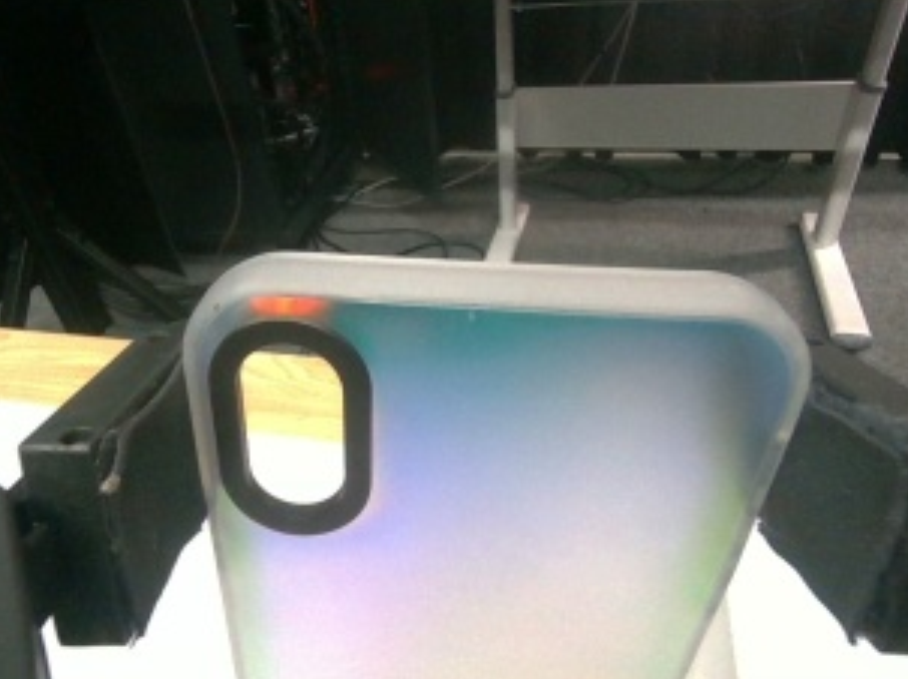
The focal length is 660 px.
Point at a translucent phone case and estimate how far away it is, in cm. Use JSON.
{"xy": [521, 503], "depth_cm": 7.7}
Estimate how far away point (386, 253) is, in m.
1.776
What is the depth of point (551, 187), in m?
1.950
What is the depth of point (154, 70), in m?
1.302
